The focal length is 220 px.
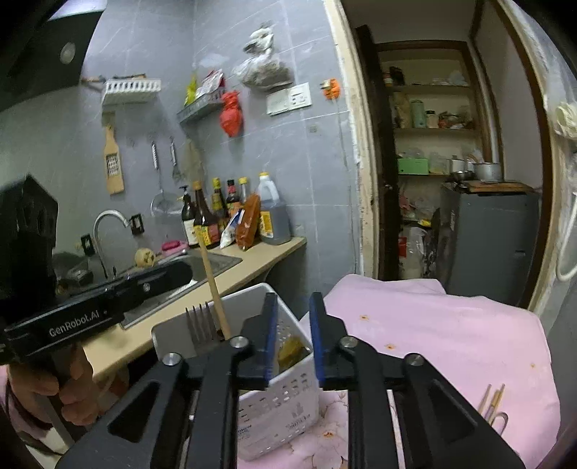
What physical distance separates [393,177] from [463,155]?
2.574ft

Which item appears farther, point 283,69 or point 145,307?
point 283,69

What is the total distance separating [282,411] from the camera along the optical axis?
0.488 ft

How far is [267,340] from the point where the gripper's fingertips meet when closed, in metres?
0.047

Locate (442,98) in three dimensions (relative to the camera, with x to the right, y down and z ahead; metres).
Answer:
(1.276, -1.213, 1.237)

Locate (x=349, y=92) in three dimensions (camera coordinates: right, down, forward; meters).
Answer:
(0.181, -0.463, 0.551)

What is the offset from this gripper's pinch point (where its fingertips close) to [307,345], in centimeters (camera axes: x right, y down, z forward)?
(1.3, 4.6, 3.7)

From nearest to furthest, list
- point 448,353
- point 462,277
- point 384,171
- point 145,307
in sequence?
1. point 448,353
2. point 145,307
3. point 462,277
4. point 384,171

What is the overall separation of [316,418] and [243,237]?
643 mm

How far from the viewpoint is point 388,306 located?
0.359 meters

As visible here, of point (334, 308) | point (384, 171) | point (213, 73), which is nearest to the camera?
point (334, 308)

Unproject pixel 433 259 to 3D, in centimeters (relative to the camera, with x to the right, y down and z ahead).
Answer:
(104.7, 11.9, 138.3)

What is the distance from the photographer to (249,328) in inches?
3.59

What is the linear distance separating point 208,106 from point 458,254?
1.272 meters

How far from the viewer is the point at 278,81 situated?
0.606 m

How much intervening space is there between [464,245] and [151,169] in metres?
1.421

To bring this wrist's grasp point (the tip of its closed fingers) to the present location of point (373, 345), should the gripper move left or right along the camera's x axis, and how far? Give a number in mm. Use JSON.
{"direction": "right", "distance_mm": 123}

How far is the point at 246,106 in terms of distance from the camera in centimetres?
75.2

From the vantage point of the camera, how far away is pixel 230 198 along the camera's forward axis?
89.1cm

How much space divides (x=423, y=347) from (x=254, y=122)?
0.863 metres

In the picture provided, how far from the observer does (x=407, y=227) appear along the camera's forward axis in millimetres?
1542

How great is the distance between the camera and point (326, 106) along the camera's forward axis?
60.1 cm

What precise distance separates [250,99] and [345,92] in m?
0.378

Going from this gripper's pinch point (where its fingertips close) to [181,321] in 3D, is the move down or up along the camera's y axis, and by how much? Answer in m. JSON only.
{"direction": "down", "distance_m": 0.029}

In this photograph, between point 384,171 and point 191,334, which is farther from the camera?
point 384,171

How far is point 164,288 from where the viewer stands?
0.440 feet

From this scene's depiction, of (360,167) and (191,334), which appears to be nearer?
(191,334)
